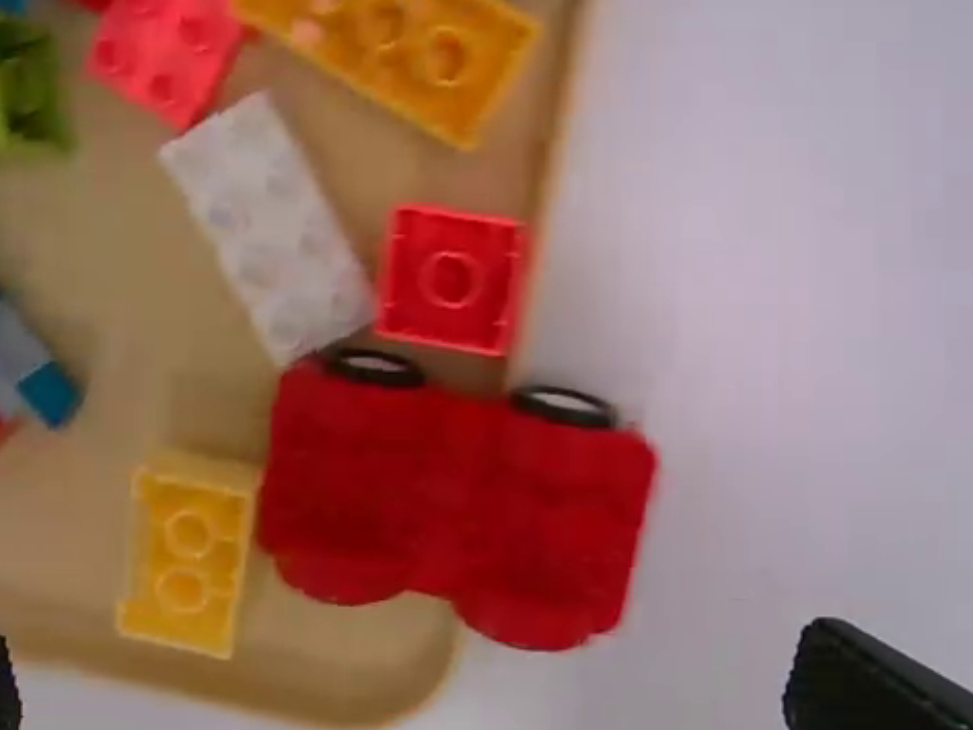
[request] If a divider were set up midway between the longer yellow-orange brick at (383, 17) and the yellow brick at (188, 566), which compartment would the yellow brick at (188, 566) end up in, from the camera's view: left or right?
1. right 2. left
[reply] 2.
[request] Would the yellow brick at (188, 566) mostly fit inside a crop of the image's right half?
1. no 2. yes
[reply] 1.
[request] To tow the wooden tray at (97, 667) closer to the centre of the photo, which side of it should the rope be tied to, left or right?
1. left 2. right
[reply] 2.
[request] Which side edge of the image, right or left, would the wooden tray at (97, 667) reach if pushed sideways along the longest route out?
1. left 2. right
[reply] 2.
